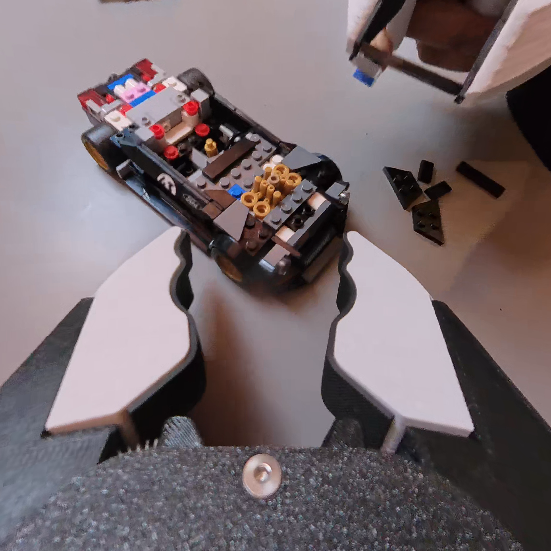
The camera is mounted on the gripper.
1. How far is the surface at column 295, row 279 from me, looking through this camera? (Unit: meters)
0.161m
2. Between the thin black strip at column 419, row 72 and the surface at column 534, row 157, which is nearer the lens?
the thin black strip at column 419, row 72
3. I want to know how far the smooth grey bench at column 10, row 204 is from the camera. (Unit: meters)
0.163m
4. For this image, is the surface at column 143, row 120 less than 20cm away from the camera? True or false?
true
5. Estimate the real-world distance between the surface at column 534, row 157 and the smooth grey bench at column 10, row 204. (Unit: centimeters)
33.1cm
